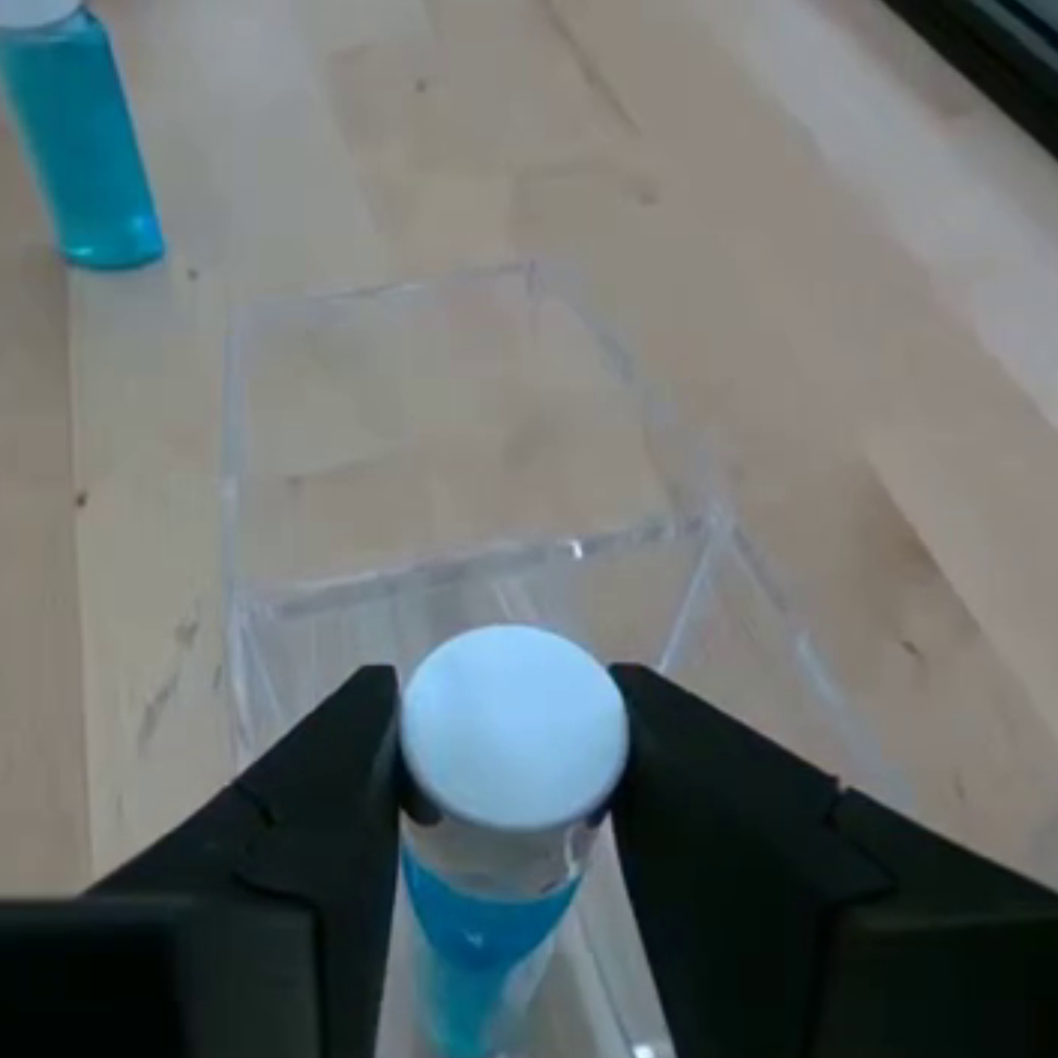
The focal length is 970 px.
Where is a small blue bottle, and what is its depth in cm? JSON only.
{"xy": [106, 160], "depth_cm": 26.4}
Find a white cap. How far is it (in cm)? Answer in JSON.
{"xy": [511, 696], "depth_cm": 10.0}
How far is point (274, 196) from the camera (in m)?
0.306
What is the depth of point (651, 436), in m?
0.242
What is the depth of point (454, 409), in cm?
25.1
